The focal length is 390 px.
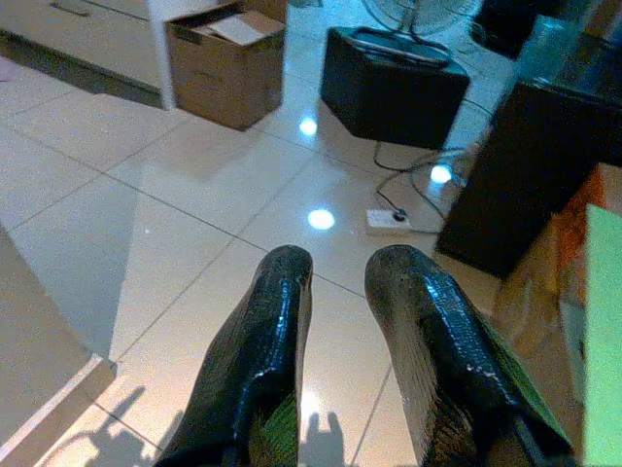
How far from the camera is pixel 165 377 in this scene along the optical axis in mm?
797

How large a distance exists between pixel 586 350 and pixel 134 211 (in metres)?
1.038

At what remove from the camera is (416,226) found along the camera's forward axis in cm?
112.1

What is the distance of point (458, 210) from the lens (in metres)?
0.937

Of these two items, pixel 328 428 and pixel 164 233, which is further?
pixel 164 233

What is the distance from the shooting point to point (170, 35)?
4.073ft

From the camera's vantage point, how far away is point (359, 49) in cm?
126.8

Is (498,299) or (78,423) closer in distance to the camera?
(78,423)

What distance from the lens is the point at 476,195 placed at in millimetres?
890

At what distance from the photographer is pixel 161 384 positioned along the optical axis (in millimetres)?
788

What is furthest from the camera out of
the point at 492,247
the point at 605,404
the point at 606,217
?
the point at 492,247

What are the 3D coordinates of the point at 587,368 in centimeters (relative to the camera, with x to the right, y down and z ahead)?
(23.3, 11.7, 33.3)

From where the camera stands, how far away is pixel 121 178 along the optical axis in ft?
3.793

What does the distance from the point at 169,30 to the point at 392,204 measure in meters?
0.876

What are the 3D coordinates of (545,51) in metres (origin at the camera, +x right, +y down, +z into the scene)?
(0.511, -0.388, 0.858)

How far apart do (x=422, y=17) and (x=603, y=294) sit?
1127mm

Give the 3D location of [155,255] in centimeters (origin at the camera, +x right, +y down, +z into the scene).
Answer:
(-39.0, 6.5, 98.7)

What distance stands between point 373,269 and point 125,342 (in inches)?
34.55

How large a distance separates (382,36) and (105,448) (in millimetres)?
1352

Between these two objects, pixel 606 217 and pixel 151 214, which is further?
pixel 151 214

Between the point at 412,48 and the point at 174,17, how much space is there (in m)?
0.760

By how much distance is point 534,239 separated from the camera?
88.6 cm

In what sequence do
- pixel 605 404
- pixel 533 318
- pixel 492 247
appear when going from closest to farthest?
pixel 605 404 < pixel 533 318 < pixel 492 247
